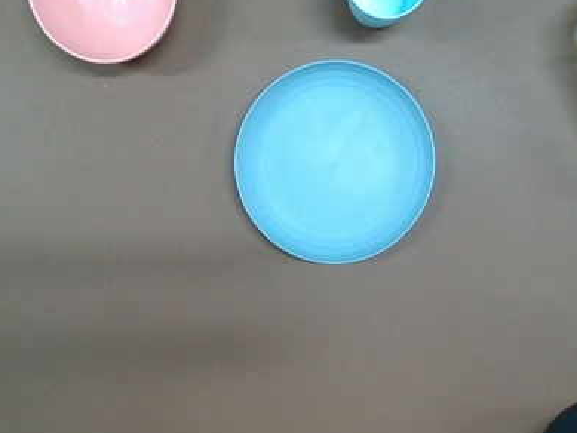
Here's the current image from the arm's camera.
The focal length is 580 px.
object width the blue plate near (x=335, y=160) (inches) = 8
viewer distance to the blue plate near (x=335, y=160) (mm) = 591
